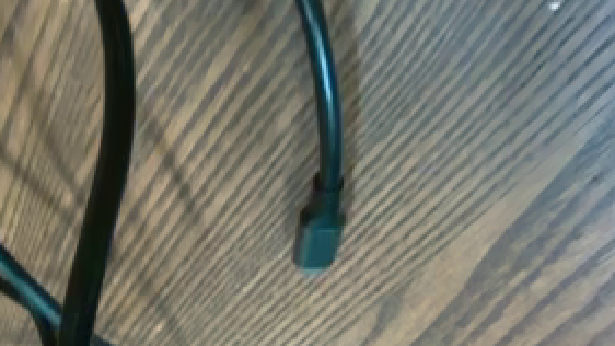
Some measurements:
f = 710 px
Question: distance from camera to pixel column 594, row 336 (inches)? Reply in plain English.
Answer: Depth: 8 in.

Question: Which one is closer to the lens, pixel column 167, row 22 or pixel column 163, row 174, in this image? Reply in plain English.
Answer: Pixel column 167, row 22, I think.

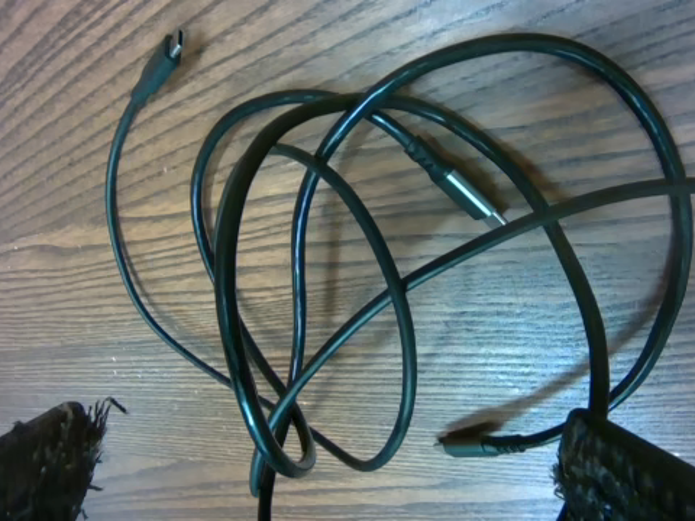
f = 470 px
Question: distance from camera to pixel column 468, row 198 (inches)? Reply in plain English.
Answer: Depth: 6 in.

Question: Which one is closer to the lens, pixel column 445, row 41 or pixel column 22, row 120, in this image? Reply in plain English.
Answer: Pixel column 445, row 41, I think.

